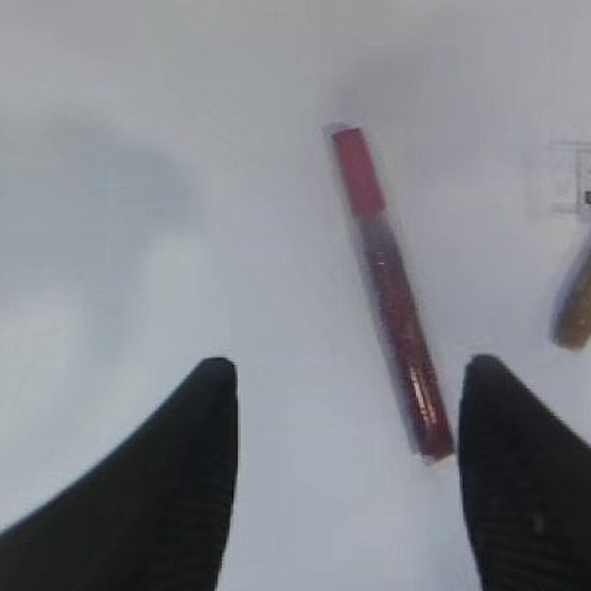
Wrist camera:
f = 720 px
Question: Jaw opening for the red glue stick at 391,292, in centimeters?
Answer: 1.6

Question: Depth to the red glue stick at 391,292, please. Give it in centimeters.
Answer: 26.7

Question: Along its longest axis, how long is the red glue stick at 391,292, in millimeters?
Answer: 129

